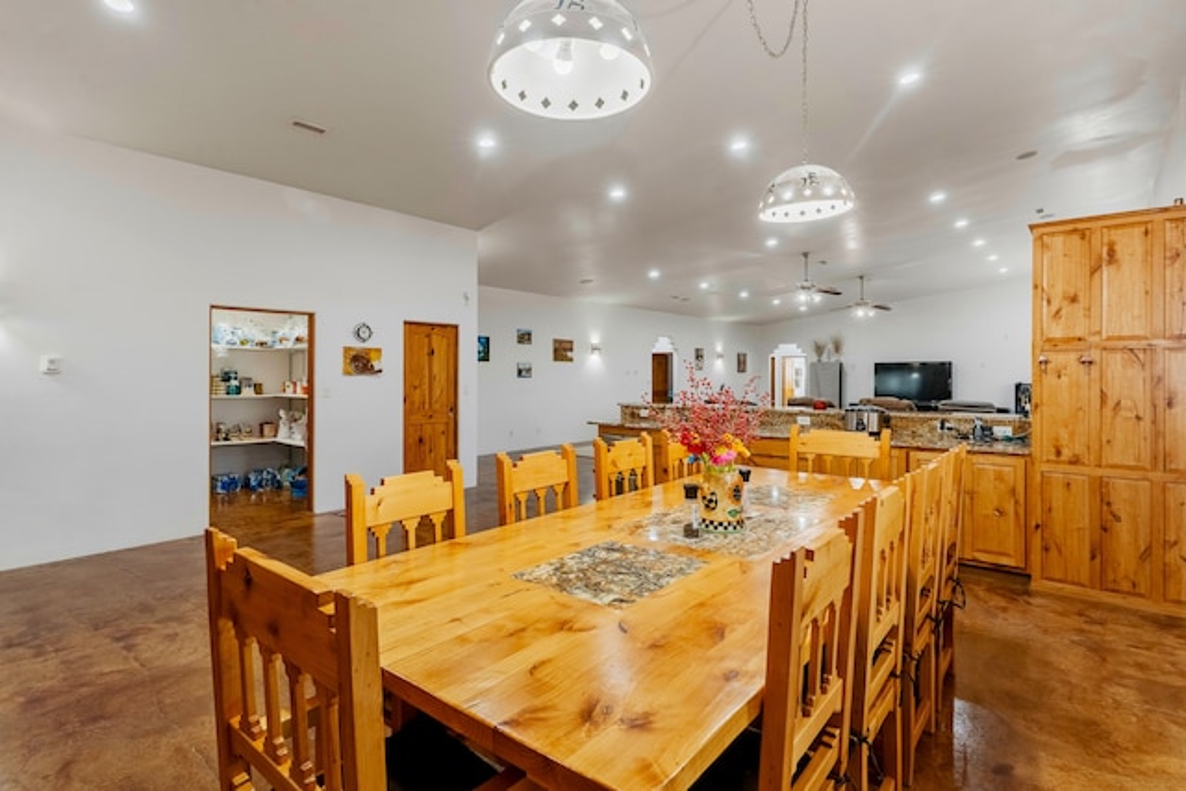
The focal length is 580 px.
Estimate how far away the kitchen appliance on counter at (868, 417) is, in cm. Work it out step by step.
Endpoints: (844, 414), (887, 422)
Real span ≈ 35.8 cm
Span in the image = √((887 − 844)² + (422 − 414)²) = 44 px
Distance from the camera = focal length × real span / span in the image = 580 × 35.8 / 44 = 471.9 cm
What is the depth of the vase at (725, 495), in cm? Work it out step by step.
Endpoints: (722, 467), (722, 532)
Real span ≈ 23.1 cm
Span in the image = 532 − 467 = 65 px
Distance from the camera = focal length × real span / span in the image = 580 × 23.1 / 65 = 206.1 cm
